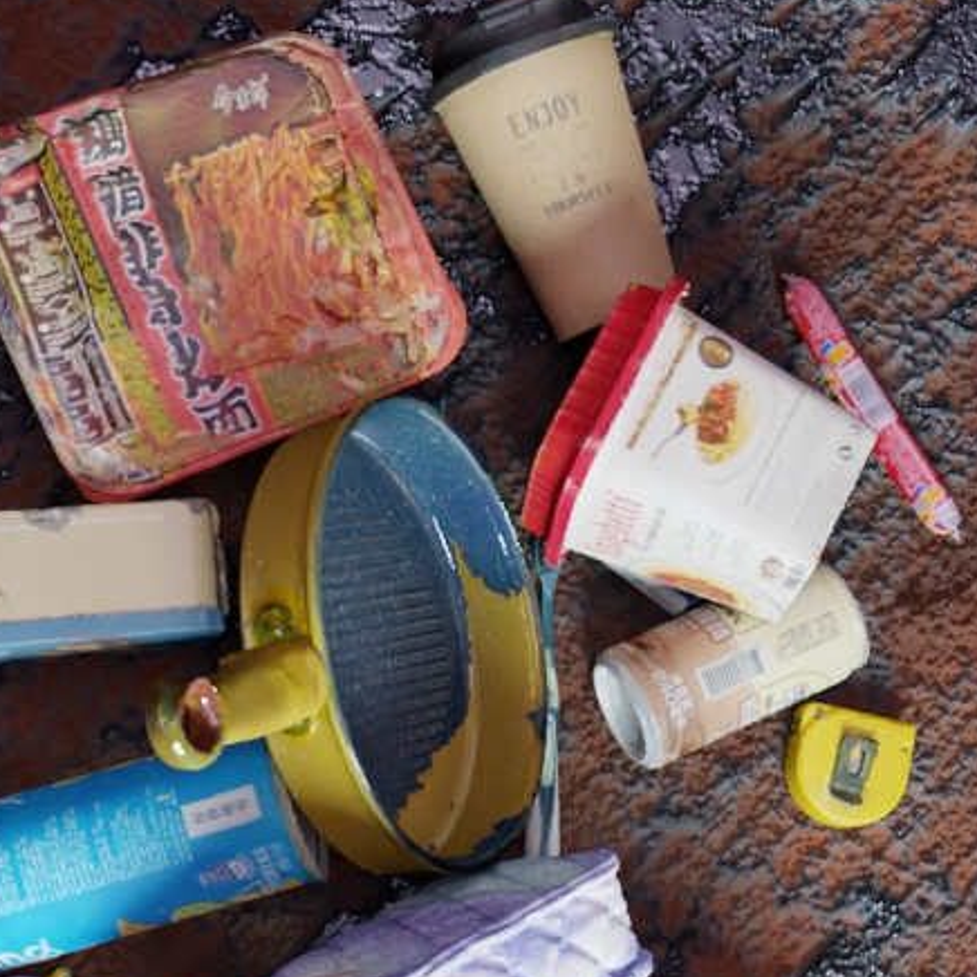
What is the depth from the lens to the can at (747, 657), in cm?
93.7
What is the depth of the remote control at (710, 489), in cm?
96.1
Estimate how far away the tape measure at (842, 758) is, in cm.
96.2
